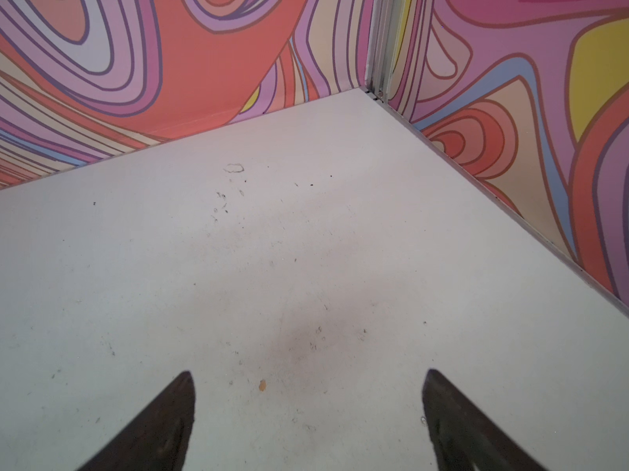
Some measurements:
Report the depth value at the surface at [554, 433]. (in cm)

19.8 centimetres

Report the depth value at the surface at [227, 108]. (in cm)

46.1 centimetres

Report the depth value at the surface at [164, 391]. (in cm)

8.1 centimetres

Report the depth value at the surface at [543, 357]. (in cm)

22.8 centimetres

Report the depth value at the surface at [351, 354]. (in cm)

23.0 centimetres

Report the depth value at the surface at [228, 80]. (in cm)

43.2 centimetres

